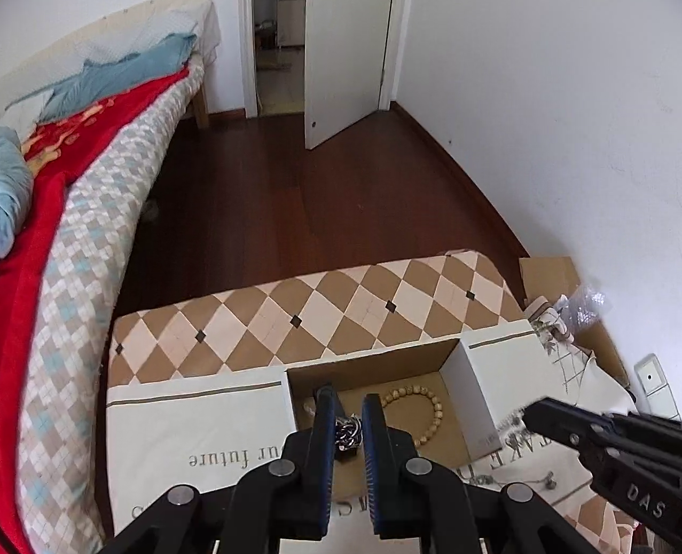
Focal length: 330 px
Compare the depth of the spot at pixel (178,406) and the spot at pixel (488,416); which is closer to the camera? the spot at pixel (488,416)
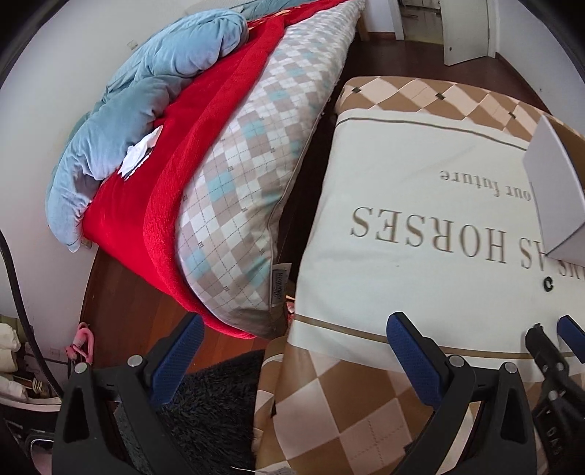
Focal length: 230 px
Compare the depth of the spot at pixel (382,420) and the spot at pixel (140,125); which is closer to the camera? the spot at pixel (382,420)
